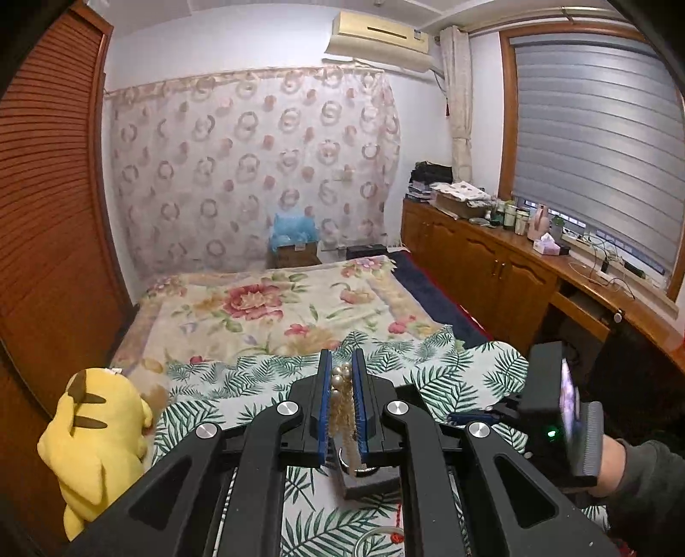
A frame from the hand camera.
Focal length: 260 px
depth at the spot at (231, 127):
150cm.
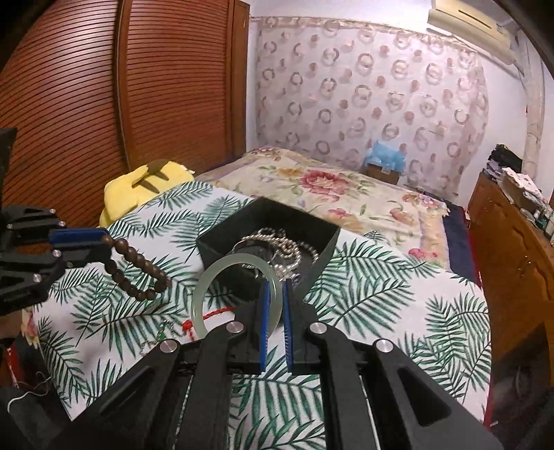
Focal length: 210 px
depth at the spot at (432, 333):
19cm.
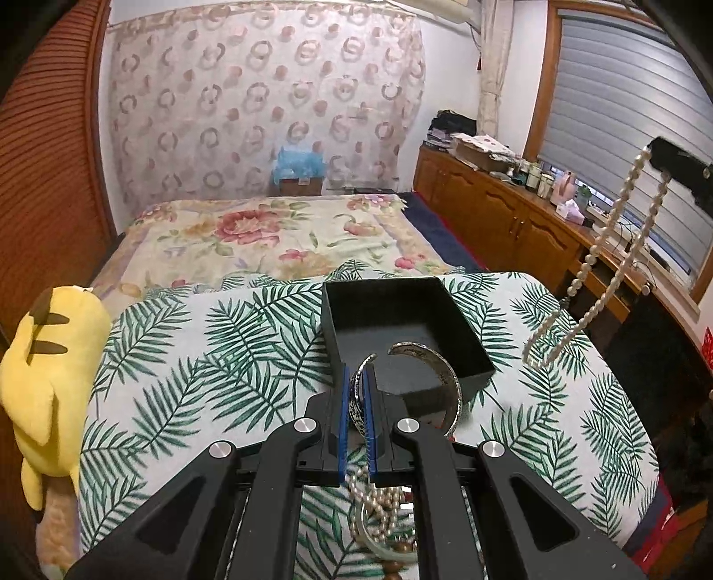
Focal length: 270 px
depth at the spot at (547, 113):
119cm.
